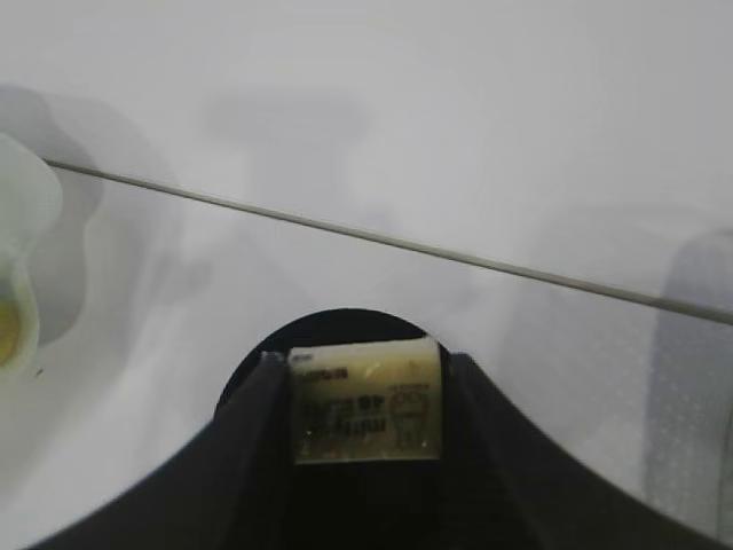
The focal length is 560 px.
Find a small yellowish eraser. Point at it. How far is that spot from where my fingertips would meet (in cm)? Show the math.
Where the fingertips would meet: pixel (363, 372), depth ≈ 12.1 cm
Small yellowish eraser: pixel (368, 398), depth ≈ 11.3 cm
Forward = object depth − fingertip depth = 11.3 − 12.1 = -0.8 cm
Right of the fingertips ≈ 0.1 cm
Down from the fingertips ≈ 0.3 cm
Straight-line distance = √(forward² + right² + down²) = √((-0.8)² + 0.1² + 0.3²) = 0.9 cm
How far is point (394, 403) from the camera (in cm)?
11.2
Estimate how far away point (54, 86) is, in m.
0.354
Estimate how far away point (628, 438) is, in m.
0.264
